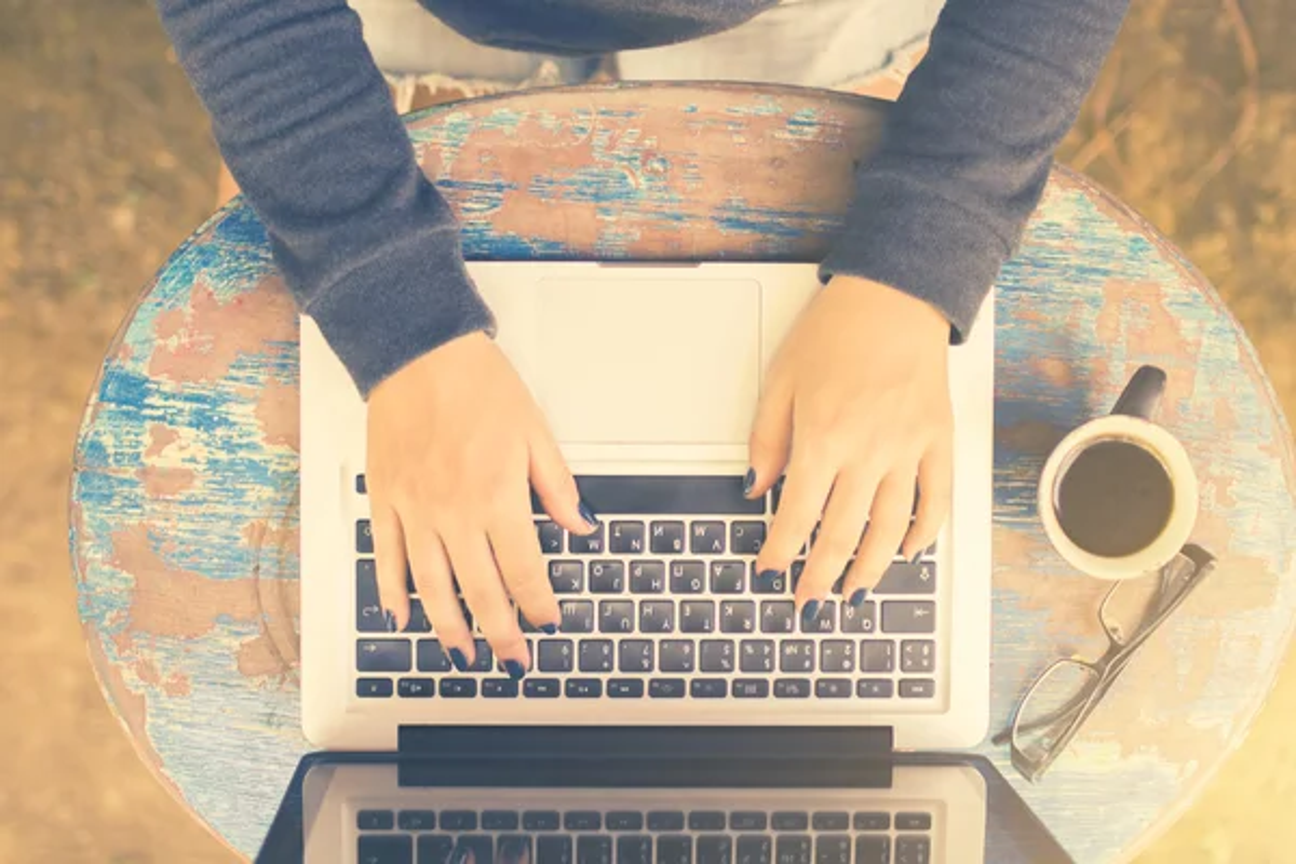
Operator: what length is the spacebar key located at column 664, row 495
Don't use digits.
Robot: Eleven centimetres.
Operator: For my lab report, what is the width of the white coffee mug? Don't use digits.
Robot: Seven centimetres.
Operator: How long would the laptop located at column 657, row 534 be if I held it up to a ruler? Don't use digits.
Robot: Thirty-two centimetres.
